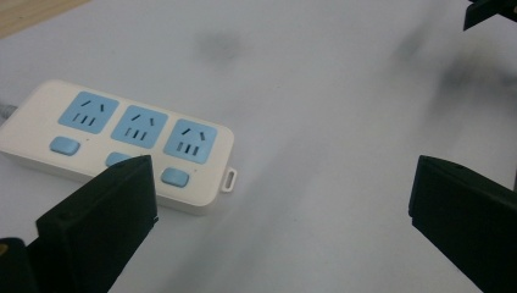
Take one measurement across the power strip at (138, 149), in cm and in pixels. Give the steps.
Physical span ≈ 17.5 cm
Edges: (13, 114), (235, 177)
Span in the image = √((235 - 13)² + (177 - 114)²) = 231 px
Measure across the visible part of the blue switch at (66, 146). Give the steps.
Physical span ≈ 1.9 cm
Edges: (52, 141), (77, 150)
Span in the image = √((77 - 52)² + (150 - 141)²) = 27 px
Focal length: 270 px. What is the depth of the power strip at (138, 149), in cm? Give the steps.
Distance from the camera = focal length × physical span / span in the image = 270 × 17.5 / 231 = 20.5 cm
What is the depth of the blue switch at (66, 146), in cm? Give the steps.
Distance from the camera = focal length × physical span / span in the image = 270 × 1.9 / 27 = 19.0 cm
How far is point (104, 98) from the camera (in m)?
0.22
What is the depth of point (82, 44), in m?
0.28
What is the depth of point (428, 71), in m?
0.34
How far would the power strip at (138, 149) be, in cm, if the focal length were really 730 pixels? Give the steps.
Distance from the camera = focal length × physical span / span in the image = 730 × 17.5 / 231 = 55.3 cm
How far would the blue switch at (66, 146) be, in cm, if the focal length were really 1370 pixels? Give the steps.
Distance from the camera = focal length × physical span / span in the image = 1370 × 1.9 / 27 = 96.4 cm
